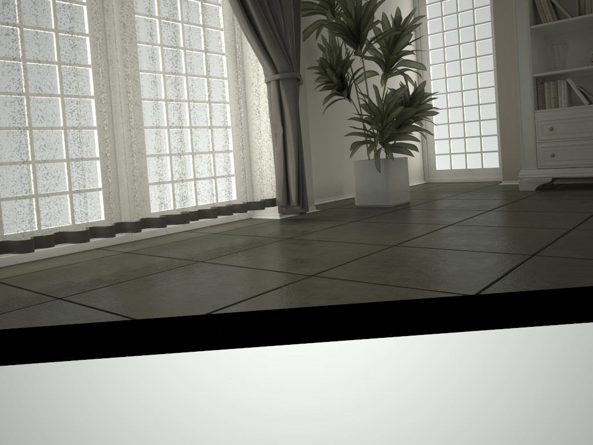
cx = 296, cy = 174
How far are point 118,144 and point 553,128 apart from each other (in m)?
3.32

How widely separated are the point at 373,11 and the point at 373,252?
2123mm

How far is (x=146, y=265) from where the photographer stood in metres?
2.23

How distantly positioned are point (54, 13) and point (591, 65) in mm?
3788

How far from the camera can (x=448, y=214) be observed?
316 cm

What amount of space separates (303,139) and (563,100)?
84.8 inches

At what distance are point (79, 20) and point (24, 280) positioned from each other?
1.24 metres

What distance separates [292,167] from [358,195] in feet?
3.09

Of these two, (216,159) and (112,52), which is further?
(216,159)

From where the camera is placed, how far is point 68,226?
7.75 feet

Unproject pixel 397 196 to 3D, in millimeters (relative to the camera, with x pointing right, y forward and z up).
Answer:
(761, 3852, -170)

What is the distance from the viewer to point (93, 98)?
246 cm

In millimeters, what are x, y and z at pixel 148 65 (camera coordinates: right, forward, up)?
(-776, 2680, 571)

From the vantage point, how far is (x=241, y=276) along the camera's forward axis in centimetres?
189

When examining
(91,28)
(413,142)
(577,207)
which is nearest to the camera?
(91,28)

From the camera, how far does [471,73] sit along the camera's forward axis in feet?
18.0

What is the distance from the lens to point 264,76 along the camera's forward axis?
11.0 ft

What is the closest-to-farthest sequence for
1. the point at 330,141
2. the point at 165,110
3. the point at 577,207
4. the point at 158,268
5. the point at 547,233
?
the point at 158,268
the point at 547,233
the point at 165,110
the point at 577,207
the point at 330,141

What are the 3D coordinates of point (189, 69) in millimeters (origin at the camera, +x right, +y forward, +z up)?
(-608, 2894, 590)

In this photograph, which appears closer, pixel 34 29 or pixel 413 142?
pixel 34 29

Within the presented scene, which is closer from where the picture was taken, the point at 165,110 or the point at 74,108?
the point at 74,108

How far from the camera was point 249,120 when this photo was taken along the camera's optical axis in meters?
3.27

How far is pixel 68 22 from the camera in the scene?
7.67 feet
